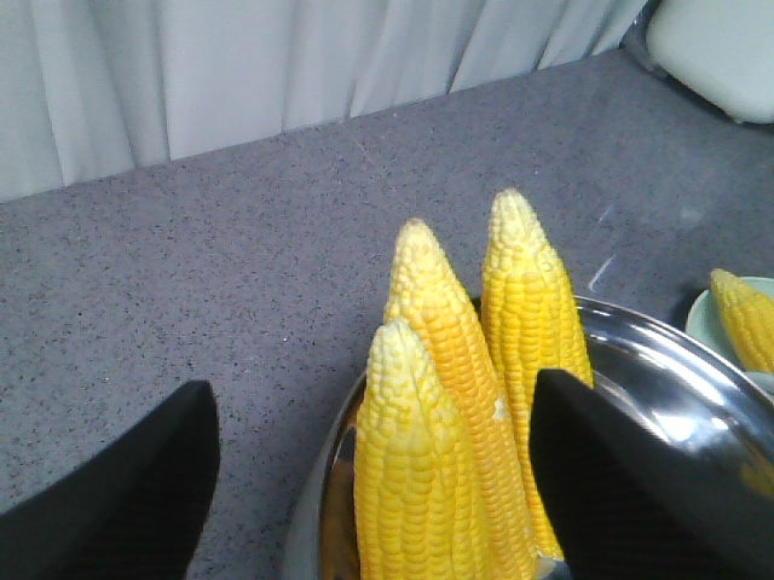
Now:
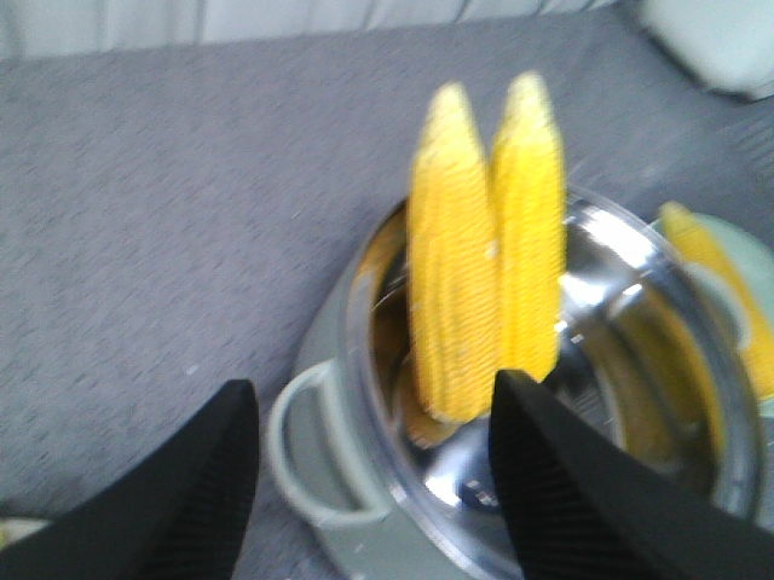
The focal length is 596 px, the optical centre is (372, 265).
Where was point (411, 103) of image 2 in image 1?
[406, 189]
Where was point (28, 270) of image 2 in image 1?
out of view
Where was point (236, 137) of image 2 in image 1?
[213, 258]
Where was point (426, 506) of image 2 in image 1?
out of view
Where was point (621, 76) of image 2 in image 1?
[636, 124]
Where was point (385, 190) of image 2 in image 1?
[383, 296]
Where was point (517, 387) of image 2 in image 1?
on the gripper
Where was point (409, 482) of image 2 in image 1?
out of view
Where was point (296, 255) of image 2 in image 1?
[285, 392]
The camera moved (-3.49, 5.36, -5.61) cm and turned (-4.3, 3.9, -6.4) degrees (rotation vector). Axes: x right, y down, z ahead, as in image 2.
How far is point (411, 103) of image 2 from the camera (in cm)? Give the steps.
Same point in image 1: (406, 189)
Lens distortion: small
Corrected for the turn = (406, 189) rotated by (4.3, -3.9, 6.4) degrees = (376, 145)
Shift in y = 145 - 103 = 42 px
Pixels from centre = 145 - 265 = -120 px
Depth = (focal length × move down - pixels from centre × move ahead) / shift = (596 × 5.36 - (-120) × (-5.61)) / 42 = (3194.56 - 673.2) / 42 = 2521.36 / 42 = 60.0 cm
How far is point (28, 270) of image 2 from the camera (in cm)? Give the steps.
Same point in image 1: out of view, so can't triangulate
Depth ≈ 39.0 cm
